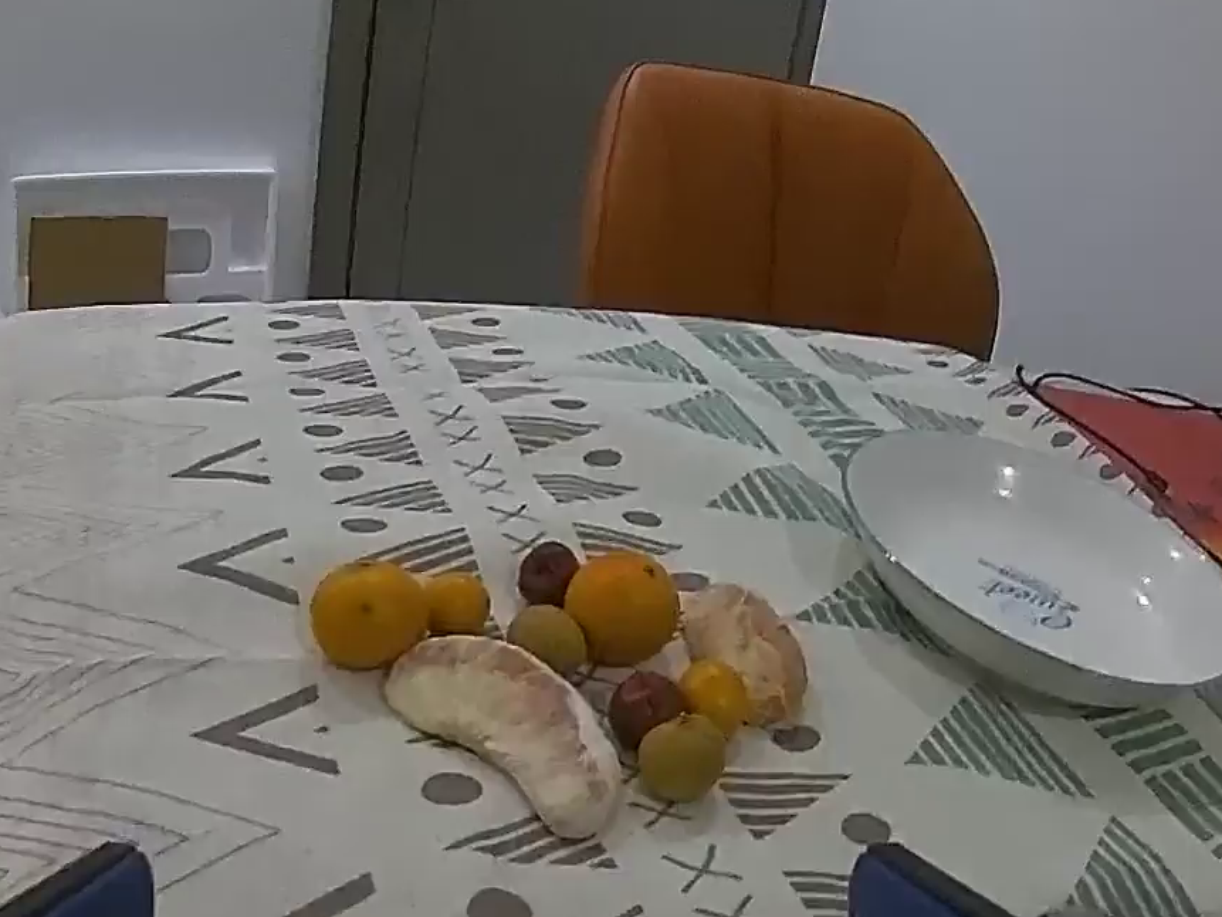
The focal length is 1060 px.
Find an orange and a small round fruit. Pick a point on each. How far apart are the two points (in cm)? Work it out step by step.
Orange: pixel (625, 598), depth ≈ 36.3 cm
Small round fruit: pixel (372, 611), depth ≈ 34.4 cm
Difference across the image ≈ 8.5 cm
Depth difference = 36.3 − 34.4 = 1.9 cm
Straight-line distance = √(difference across the image² + depth difference²) = √(8.5² + 1.9²) = 8.7 cm
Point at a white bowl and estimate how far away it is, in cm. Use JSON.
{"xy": [1018, 559], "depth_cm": 47.6}
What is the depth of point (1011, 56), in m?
1.247
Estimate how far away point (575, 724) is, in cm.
32.4
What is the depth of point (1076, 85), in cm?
113.8
